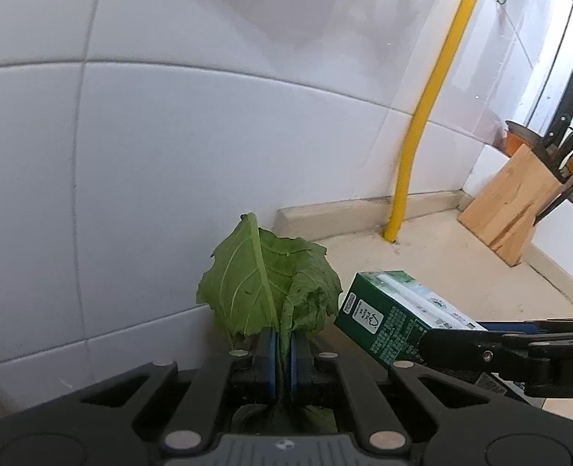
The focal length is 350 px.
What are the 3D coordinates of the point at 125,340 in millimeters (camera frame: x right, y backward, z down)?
(-167, -320, 109)

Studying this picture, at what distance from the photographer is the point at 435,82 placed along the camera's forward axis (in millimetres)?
391

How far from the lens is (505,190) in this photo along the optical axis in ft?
1.895

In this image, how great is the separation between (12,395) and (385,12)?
0.534m

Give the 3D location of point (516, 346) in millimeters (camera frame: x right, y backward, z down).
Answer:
(91, -110, 43)

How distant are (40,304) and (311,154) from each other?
288mm

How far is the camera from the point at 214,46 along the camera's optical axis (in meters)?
0.212

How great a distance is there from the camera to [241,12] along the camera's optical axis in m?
0.206

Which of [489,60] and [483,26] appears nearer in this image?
[483,26]

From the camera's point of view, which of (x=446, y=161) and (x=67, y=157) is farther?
(x=446, y=161)

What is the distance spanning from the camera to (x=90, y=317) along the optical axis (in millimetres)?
273

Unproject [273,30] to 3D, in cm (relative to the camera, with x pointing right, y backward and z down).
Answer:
(-0.9, -23.1, -15.3)

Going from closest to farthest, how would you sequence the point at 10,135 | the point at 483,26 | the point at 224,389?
the point at 224,389
the point at 10,135
the point at 483,26

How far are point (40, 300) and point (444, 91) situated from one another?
541 millimetres

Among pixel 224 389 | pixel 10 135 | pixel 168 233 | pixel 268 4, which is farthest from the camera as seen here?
pixel 168 233

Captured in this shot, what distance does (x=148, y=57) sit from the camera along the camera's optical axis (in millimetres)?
188

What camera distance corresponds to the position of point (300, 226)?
14.90 inches

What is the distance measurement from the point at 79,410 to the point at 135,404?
13 millimetres

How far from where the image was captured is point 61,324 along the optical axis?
0.254m

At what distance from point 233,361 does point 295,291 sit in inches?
2.78

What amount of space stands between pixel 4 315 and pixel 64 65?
0.197 metres

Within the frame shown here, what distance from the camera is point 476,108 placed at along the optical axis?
0.546 meters

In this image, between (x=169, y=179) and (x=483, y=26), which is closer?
(x=169, y=179)
